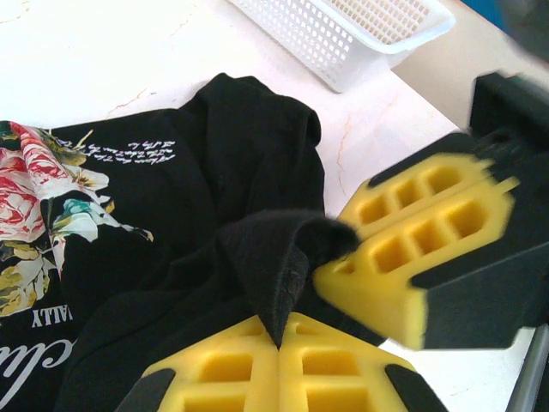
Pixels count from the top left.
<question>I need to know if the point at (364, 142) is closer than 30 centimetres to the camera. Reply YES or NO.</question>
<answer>NO</answer>
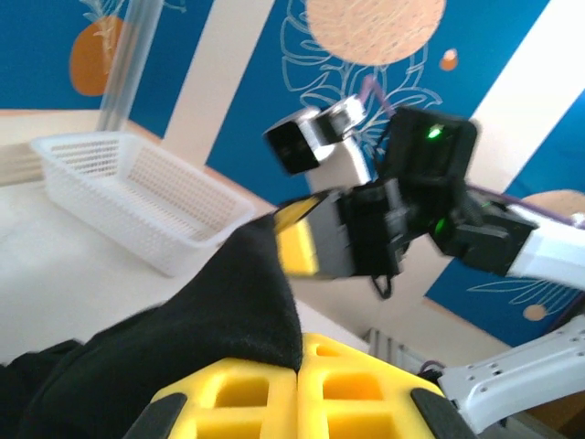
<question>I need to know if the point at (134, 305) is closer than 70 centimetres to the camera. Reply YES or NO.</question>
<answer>YES</answer>
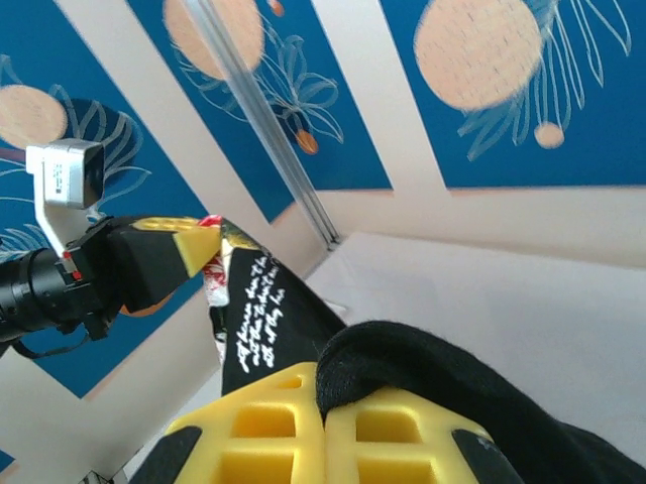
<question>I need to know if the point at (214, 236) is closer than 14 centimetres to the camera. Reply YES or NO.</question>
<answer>NO</answer>
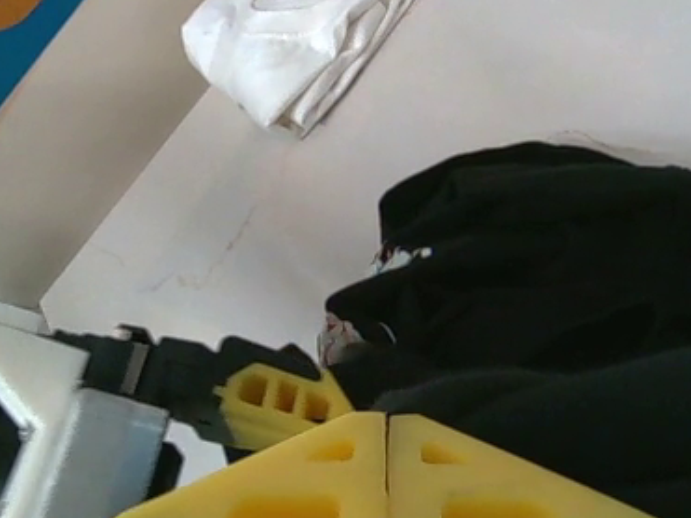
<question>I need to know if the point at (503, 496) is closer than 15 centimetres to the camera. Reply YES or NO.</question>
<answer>YES</answer>
